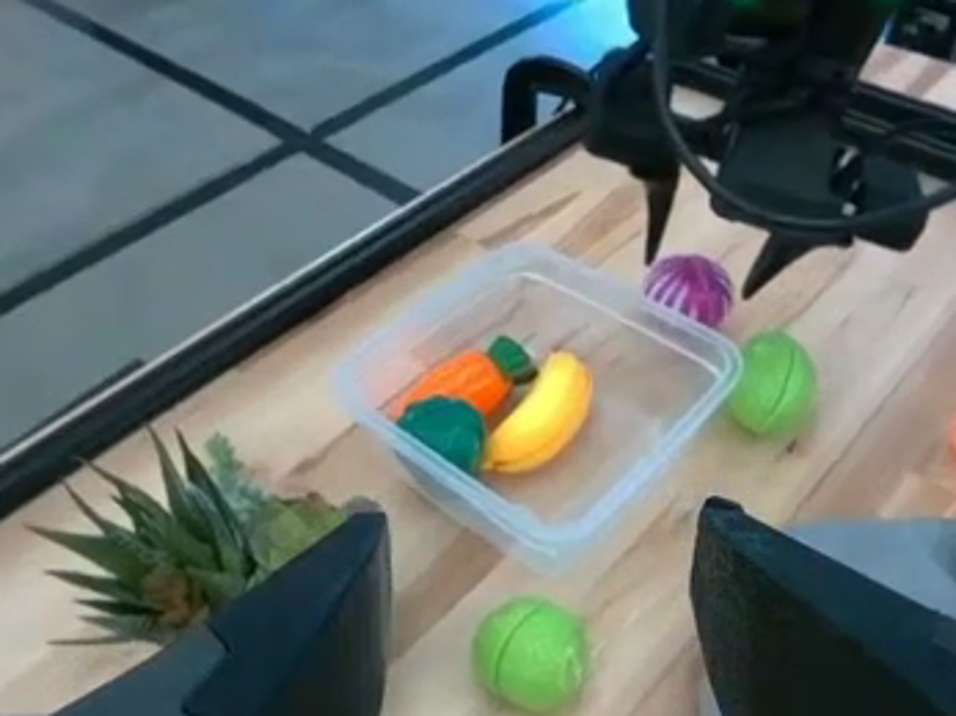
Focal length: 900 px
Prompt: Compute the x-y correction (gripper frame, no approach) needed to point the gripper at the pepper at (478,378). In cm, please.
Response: The gripper should go 0.3 centimeters right and 11.2 centimeters down.

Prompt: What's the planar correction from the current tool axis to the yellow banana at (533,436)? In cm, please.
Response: It's 3.3 centimeters right and 13.6 centimeters down.

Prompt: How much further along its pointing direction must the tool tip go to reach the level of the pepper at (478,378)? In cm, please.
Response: 38.6 centimeters in the pointing direction.

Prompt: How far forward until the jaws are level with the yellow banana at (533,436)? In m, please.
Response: I'd say 0.358 meters.

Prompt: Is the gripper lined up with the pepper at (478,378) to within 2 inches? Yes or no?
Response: No

